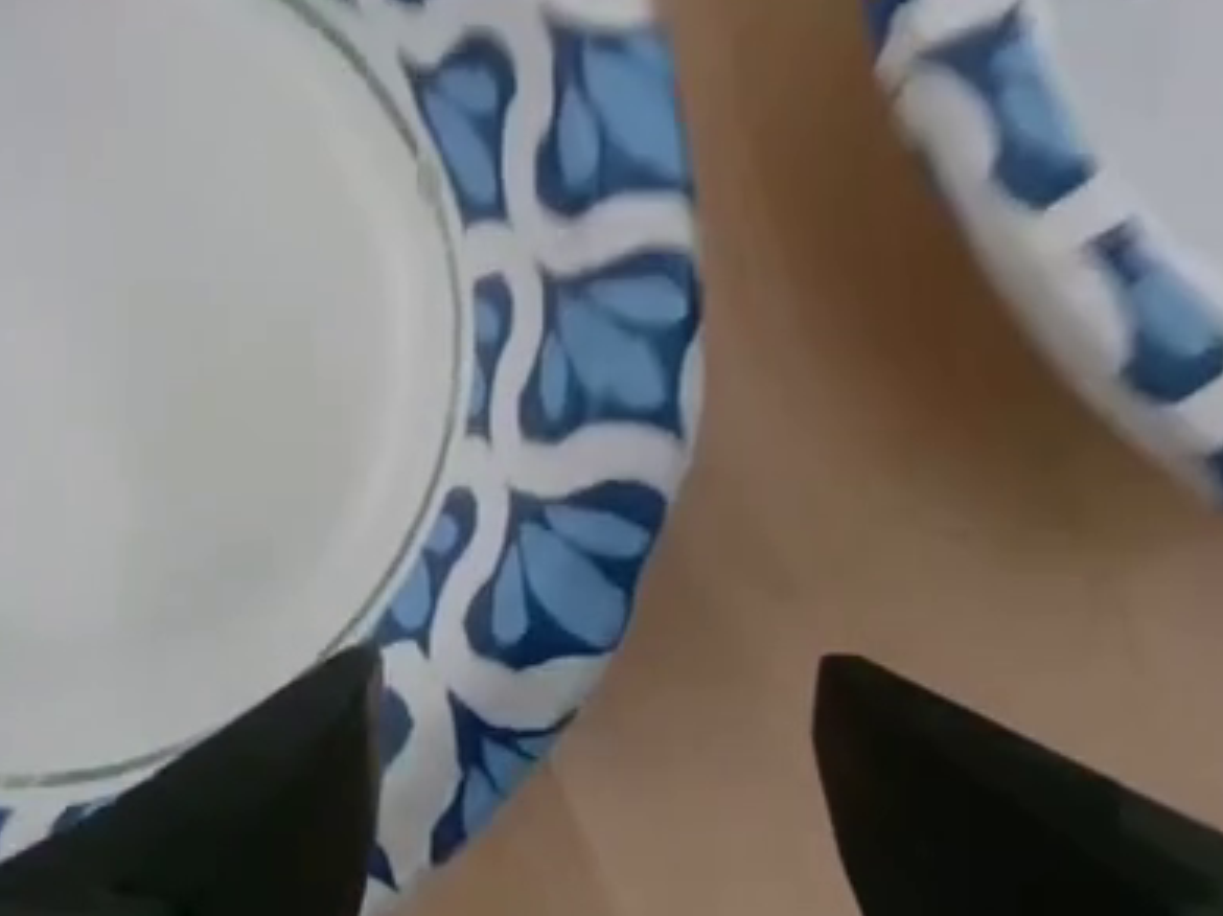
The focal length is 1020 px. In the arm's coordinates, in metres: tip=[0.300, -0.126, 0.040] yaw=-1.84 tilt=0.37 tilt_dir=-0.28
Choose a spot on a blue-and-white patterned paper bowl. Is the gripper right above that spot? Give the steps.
Blue-and-white patterned paper bowl: at (111, 312)
Spot straight below the gripper: (606, 700)
Error right in the image ≈ -0.072 m
Error up in the image ≈ 0.053 m
Image right, in the arm's axes = (cos(yaw), sin(yaw)) = (cos(-1.84), sin(-1.84)) = (-0.266, -0.964)
Image up, in the arm's axes = (-sin(yaw), cos(yaw)) = (0.964, -0.266)
Move = error right × image right + error up × image up = -0.072 × (-0.266, -0.964) + 0.053 × (0.964, -0.266) = (0.070, 0.055) m
New position = tip + move = (0.300, -0.126) + (0.070, 0.055) = (0.370, -0.071) m
Length of the move = √(0.070² + 0.055²) = 0.089 m
Lined up (within 0.02 m)? 0.089 ≥ 0.02, so no
